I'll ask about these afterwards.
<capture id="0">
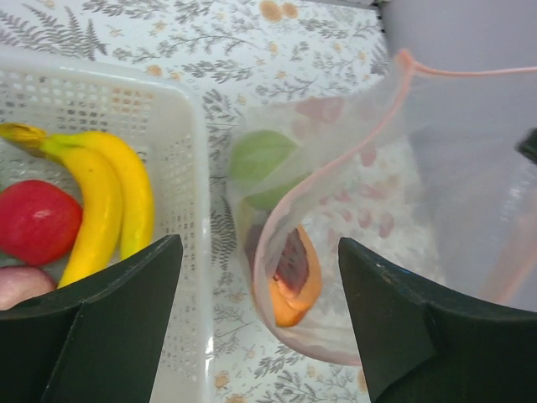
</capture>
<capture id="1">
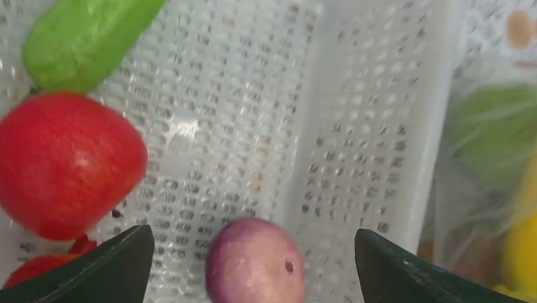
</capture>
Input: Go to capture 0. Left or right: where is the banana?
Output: Left.
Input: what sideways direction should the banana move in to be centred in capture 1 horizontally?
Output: Left.
